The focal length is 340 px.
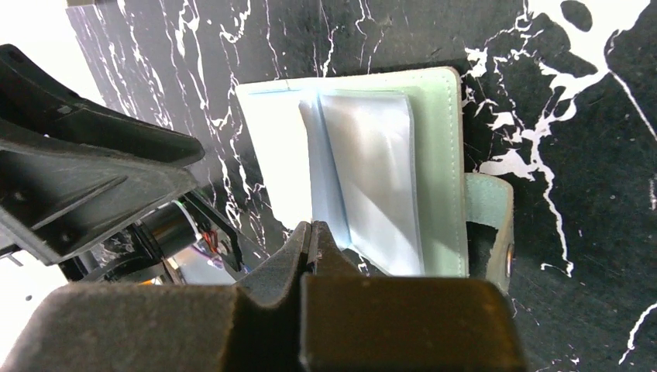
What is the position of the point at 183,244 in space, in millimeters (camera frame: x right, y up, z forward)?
(-184, -69, 421)

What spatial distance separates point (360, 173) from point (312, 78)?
2.22 inches

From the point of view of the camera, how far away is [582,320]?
0.419ft

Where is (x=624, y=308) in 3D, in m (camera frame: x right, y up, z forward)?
(0.102, -0.041, 0.114)

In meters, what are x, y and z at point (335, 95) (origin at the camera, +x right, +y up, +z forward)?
(0.003, 0.041, 0.149)

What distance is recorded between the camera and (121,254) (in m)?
0.363

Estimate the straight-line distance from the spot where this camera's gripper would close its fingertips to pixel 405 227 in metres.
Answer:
0.042

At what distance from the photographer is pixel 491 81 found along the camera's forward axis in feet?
0.367

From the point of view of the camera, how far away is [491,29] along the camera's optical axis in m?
0.104

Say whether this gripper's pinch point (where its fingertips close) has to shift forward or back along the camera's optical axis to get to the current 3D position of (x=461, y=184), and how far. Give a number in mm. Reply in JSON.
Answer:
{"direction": "back", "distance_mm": 23}

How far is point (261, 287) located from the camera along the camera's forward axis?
2.94 inches

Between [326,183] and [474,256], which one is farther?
[326,183]

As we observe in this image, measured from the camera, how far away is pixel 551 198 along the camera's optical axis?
4.54 inches

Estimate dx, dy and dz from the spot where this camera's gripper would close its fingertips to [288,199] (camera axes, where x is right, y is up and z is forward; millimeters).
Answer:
(-20, 11, 83)

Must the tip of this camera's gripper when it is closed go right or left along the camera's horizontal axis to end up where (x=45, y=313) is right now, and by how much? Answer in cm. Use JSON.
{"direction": "left", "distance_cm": 1.9}

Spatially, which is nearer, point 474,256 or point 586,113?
point 586,113

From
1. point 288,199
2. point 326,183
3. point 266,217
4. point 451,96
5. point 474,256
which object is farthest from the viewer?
point 266,217

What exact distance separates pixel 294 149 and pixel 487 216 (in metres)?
0.113

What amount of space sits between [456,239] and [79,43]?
589 mm

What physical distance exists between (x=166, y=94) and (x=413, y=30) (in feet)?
0.934

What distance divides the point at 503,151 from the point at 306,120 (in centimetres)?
8.7

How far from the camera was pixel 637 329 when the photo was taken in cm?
11.5

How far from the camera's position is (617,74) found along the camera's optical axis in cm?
8.9

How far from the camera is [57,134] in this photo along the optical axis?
20.1 centimetres

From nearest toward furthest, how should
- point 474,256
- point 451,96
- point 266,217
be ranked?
1. point 451,96
2. point 474,256
3. point 266,217

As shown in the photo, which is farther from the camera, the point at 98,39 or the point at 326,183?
the point at 98,39

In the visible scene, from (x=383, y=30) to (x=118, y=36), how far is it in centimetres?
34.4
